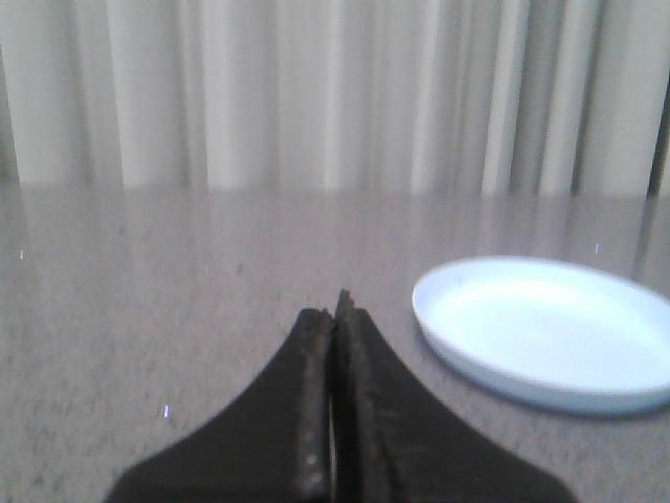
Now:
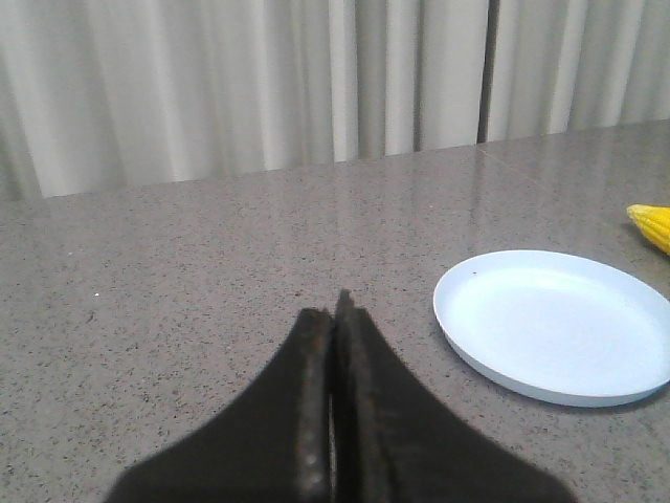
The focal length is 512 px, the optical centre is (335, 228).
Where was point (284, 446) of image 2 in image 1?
on the gripper
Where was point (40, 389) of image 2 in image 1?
[189, 307]
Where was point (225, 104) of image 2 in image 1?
[382, 126]
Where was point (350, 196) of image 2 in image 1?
[499, 220]
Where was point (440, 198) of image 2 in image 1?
[603, 232]
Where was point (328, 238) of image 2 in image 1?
[474, 246]
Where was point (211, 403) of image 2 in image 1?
hidden
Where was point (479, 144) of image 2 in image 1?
[649, 198]
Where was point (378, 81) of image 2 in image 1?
[539, 119]
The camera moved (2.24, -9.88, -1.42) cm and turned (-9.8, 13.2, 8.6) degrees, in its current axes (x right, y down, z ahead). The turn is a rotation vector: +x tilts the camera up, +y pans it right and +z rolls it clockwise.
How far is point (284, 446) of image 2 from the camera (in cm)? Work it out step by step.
Same point in image 1: it moves with the camera, so can't triangulate
Depth ≈ 6.5 cm
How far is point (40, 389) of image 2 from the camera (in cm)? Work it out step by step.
Same point in image 1: (189, 307)
Lens distortion: small
Corrected for the turn = (189, 307) rotated by (9.8, -13.2, -8.6) degrees = (62, 254)
Shift in y = 254 − 389 = -135 px
Pixels from centre = 254 − 228 = 26 px
Depth = (focal length × move down − pixels from centre × move ahead) ÷ shift = (512 × (-9.88) − 26 × (-1.42)) ÷ (-135) = (-5058.56 − (-36.92)) ÷ (-135) = -5021.64 ÷ (-135) = 37.2 cm
